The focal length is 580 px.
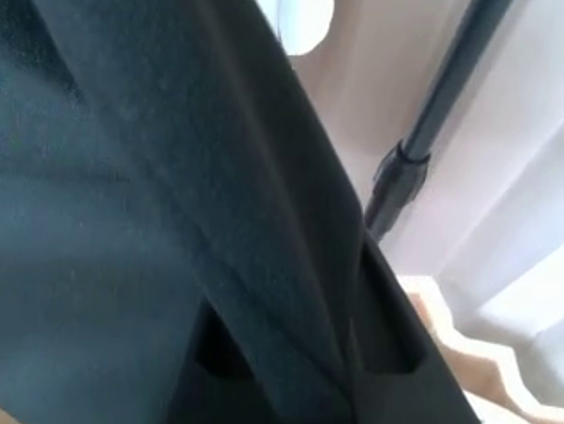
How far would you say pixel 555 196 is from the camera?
0.782m

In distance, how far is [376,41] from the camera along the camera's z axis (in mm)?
815

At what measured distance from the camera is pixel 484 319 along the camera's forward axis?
107.3 centimetres

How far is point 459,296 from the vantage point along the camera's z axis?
1.087 metres

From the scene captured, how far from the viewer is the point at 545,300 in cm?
94.2

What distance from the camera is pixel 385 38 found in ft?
2.623
